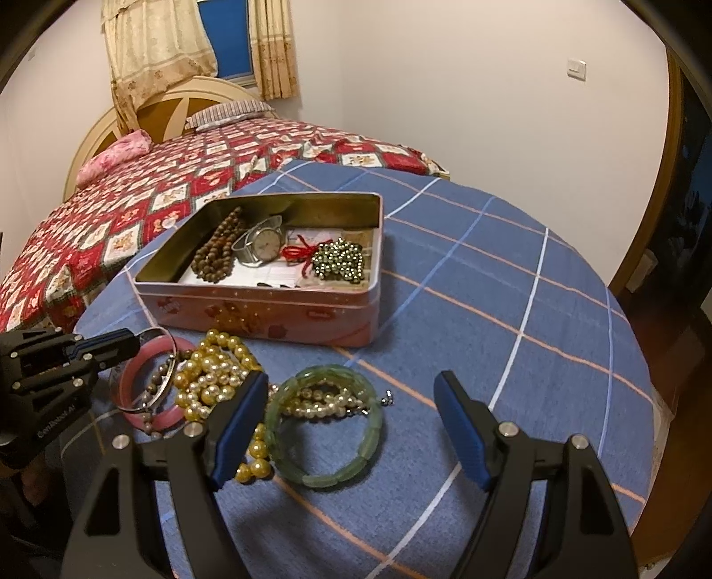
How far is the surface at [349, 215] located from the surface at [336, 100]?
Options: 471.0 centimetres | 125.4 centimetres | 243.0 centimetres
243.0 centimetres
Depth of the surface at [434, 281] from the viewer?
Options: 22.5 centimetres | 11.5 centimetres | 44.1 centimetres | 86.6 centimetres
22.5 centimetres
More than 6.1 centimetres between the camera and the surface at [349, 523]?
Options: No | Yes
Yes
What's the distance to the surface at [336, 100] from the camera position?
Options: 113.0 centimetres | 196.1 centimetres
196.1 centimetres
